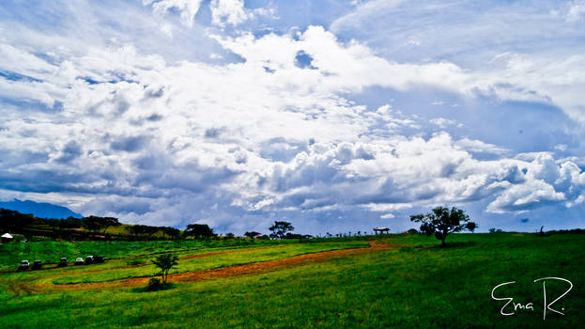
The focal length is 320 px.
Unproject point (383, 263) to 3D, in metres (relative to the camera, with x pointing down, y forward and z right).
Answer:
(10.74, 34.78, 9.87)

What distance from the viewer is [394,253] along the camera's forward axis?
48094mm

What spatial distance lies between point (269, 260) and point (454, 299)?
145 feet

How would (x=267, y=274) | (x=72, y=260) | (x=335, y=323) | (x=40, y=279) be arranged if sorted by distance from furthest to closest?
1. (x=72, y=260)
2. (x=40, y=279)
3. (x=267, y=274)
4. (x=335, y=323)

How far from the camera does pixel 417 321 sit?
15.2m

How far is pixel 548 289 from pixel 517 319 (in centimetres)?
481

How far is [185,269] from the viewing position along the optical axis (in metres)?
51.0

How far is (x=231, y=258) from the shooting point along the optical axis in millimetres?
63125

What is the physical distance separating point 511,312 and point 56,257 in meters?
90.7

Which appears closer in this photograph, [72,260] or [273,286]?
[273,286]

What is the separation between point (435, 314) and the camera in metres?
15.7

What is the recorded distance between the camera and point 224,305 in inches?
894

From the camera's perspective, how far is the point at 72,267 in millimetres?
63969

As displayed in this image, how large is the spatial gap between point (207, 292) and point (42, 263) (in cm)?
5892

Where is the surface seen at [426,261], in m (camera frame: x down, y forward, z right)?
(9.76, 32.22, 13.48)

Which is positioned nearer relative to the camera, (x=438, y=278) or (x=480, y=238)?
(x=438, y=278)

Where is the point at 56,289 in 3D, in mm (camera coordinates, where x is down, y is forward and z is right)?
(15100, 38938, -28604)

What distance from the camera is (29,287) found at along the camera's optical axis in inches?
1610

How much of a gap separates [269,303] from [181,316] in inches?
229

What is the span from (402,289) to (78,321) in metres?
22.0

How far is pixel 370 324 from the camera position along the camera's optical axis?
15.5m

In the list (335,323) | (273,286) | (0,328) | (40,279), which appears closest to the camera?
(335,323)

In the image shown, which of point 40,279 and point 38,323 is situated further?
point 40,279
